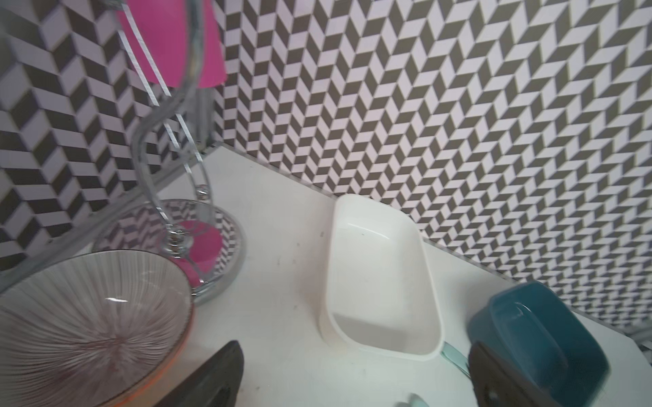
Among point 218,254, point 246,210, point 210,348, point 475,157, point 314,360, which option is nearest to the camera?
point 210,348

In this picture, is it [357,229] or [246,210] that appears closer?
[246,210]

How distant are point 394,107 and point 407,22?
4.14 inches

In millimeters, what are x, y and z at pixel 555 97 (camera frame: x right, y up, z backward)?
(315, 171, -342)

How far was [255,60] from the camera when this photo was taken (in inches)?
14.85

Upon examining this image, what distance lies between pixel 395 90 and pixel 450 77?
0.265 feet

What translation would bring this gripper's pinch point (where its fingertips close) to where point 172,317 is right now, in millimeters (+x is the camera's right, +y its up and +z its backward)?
(-153, -32, -105)

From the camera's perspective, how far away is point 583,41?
0.300 metres

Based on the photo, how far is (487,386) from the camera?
0.076 meters

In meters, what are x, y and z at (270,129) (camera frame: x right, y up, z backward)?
(-0.147, 0.163, -0.447)

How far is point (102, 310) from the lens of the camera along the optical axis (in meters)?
0.192

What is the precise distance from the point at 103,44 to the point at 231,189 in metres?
0.205

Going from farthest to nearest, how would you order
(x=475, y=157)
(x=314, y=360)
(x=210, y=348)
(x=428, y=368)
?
(x=475, y=157) → (x=428, y=368) → (x=314, y=360) → (x=210, y=348)

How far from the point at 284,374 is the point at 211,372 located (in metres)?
0.217

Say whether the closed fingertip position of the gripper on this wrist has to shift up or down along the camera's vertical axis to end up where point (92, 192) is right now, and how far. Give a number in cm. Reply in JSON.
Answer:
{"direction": "up", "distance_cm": 8.1}

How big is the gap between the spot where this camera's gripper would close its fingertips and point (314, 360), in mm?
214

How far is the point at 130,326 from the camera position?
0.637ft

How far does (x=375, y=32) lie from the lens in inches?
13.02

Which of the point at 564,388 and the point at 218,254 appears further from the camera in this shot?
the point at 564,388

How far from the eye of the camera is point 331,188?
499mm

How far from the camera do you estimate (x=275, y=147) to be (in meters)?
0.467

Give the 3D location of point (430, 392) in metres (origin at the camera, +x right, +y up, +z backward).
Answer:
(0.112, -0.218, -0.303)

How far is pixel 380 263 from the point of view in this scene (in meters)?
0.408

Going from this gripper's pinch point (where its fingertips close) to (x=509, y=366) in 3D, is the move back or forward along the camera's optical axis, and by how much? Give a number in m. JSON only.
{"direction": "back", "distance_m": 0.021}

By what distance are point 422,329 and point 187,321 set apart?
286mm

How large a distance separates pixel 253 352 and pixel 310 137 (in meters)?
0.345

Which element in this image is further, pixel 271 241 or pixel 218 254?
pixel 271 241
